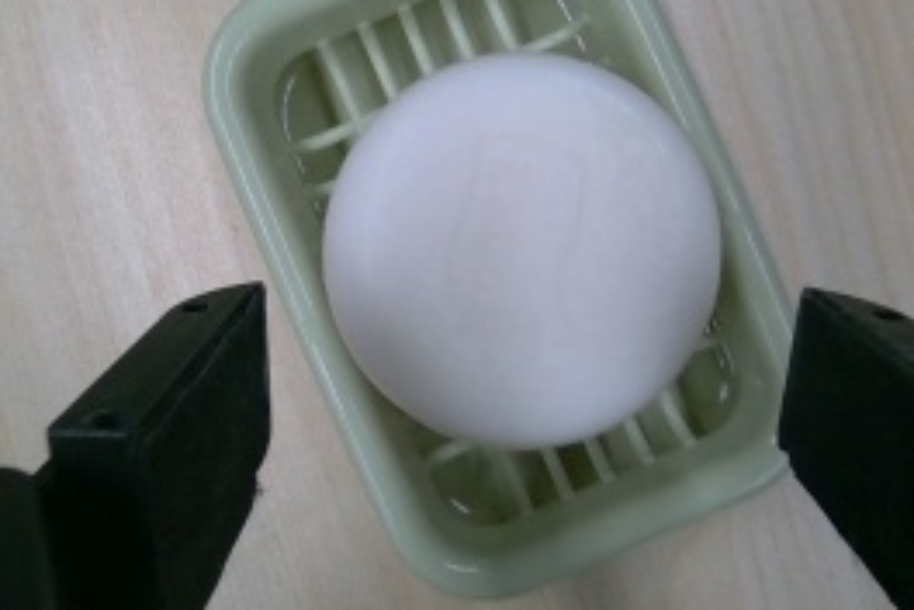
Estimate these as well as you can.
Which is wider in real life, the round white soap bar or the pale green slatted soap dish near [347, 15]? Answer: the pale green slatted soap dish
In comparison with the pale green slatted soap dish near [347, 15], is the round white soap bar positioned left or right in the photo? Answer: right
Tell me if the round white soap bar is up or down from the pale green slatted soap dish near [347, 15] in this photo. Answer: down
